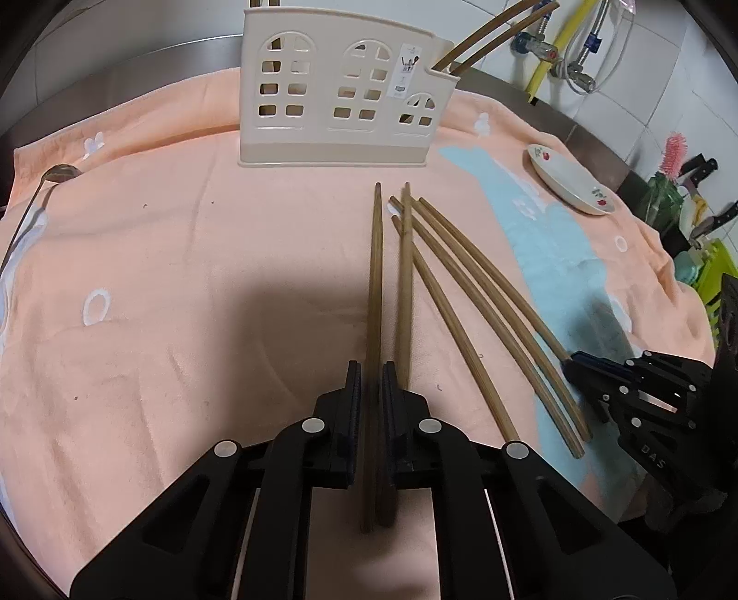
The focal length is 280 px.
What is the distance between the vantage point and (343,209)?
204mm

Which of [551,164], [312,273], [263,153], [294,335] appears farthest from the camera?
[551,164]

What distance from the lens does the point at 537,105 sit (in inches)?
14.52

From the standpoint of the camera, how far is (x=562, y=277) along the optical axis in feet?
0.738

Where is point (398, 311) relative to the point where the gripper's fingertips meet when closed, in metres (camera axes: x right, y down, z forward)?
(0.016, -0.027, 0.030)

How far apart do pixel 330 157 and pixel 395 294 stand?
149 mm

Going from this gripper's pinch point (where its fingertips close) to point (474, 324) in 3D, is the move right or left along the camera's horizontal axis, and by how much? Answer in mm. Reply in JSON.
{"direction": "right", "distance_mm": 65}

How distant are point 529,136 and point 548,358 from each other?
430 mm

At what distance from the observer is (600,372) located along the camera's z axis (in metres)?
0.136

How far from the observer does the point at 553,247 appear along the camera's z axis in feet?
0.830

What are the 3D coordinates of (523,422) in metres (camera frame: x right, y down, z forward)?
(0.088, 0.072, 0.137)

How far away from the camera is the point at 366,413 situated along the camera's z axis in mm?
124

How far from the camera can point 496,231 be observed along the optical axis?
9.38 inches

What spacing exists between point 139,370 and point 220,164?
0.188 meters

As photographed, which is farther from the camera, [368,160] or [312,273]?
[368,160]

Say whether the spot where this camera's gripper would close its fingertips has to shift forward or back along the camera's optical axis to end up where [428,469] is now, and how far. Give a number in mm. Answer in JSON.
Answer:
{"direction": "back", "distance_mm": 65}

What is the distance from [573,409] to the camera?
0.144m

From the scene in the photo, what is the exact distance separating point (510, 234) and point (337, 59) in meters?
0.214

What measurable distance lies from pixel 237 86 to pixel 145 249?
205mm

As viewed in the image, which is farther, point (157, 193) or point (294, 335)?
point (157, 193)

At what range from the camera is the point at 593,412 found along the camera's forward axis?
0.485ft

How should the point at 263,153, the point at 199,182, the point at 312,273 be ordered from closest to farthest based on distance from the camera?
the point at 312,273 → the point at 199,182 → the point at 263,153

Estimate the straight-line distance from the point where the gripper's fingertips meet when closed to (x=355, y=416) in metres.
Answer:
0.045

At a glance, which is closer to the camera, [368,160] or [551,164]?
[368,160]

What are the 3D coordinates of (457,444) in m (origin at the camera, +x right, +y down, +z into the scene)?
(0.024, 0.041, 0.070)

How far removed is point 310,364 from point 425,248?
0.383 feet

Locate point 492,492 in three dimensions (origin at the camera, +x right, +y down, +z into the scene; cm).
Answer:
(3.4, 5.5, 6.2)
